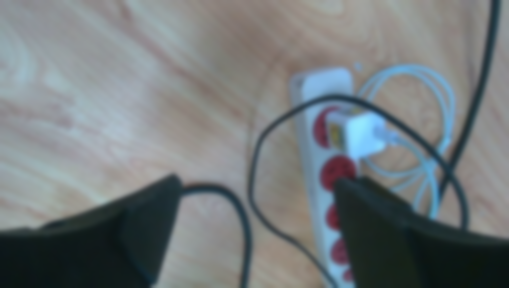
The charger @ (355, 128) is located 0.084 m from the end effector's fingertips.
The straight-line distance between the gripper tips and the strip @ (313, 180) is 0.105 m.
